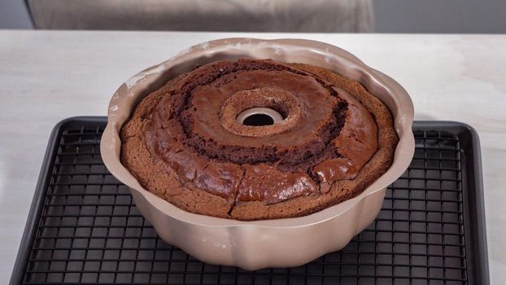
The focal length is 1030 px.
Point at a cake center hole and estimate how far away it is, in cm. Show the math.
Position in the image: (259, 116)
Opposite edges: (237, 117), (282, 116)
Size in the image = sqrt((282 - 237)^2 + (117 - 116)^2) = 45 px
Actual size: about 4.0 cm
Depth = focal length * actual size / size in the image = 1030 * 4.0 / 45 = 91.6 cm
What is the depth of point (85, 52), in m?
1.146
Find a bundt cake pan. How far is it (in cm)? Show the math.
Position in the image: (266, 231)
Opposite edges: (110, 170), (412, 153)
Size in the image = sqrt((412 - 110)^2 + (170 - 153)^2) = 302 px
Actual size: about 24.8 cm
Depth = focal length * actual size / size in the image = 1030 * 24.8 / 302 = 84.6 cm
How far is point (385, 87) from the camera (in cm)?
92.1
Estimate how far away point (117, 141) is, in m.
0.884
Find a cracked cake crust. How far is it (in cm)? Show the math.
Position in the image: (257, 156)
Opposite edges: (123, 144), (396, 137)
Size in the image = sqrt((396 - 123)^2 + (144 - 137)^2) = 273 px
Actual size: about 23.0 cm
Depth = focal length * actual size / size in the image = 1030 * 23.0 / 273 = 86.8 cm
